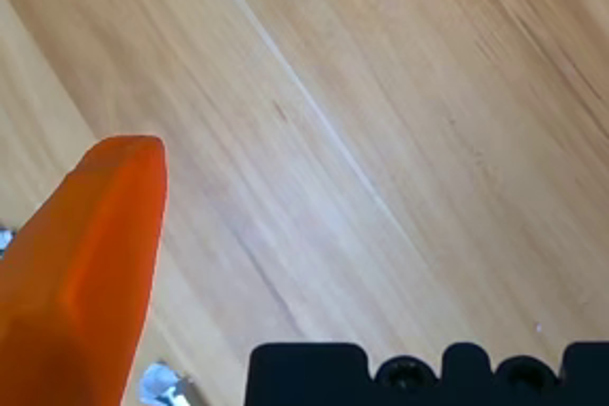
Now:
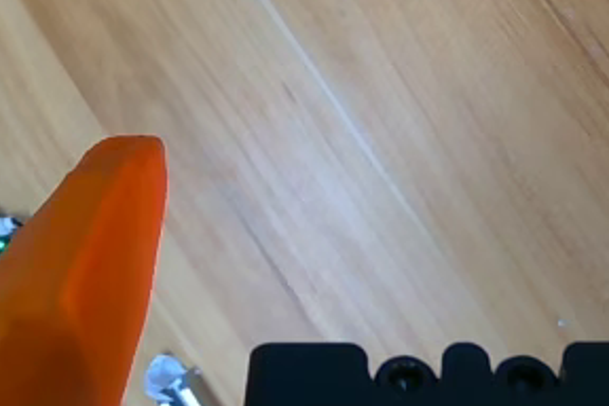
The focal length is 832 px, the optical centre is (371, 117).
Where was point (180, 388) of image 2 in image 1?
[174, 395]
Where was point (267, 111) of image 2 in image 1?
[259, 128]
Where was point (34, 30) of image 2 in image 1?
[36, 52]
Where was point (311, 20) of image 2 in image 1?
[301, 42]
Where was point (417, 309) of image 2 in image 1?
[402, 317]
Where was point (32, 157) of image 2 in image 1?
[32, 173]
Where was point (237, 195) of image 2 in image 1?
[230, 209]
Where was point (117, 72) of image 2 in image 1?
[115, 92]
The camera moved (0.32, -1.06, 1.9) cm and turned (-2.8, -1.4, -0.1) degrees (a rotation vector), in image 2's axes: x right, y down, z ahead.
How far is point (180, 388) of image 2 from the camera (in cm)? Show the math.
In image 1: (174, 395)
Lens distortion: small
Corrected for the turn = (174, 395) rotated by (2.8, 1.4, 0.1) degrees = (198, 349)
Parallax in y = 349 - 388 = -39 px
Pixels from centre = 349 - 117 = 232 px
Depth = (focal length × move down - pixels from centre × move ahead) / parallax = (832 × (-1.06) - 232 × 1.9) / (-39) = (-881.92 - 440.8) / (-39) = -1322.72 / (-39) = 33.9 cm
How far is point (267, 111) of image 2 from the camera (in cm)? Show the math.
In image 1: (259, 128)
Lens distortion: small
Corrected for the turn = (259, 128) rotated by (2.8, 1.4, 0.1) degrees = (280, 87)
Parallax in y = 87 - 111 = -24 px
Pixels from centre = 87 - 117 = -30 px
Depth = (focal length × move down - pixels from centre × move ahead) / parallax = (832 × (-1.06) - (-30) × 1.9) / (-24) = (-881.92 - (-57)) / (-24) = -824.92 / (-24) = 34.4 cm
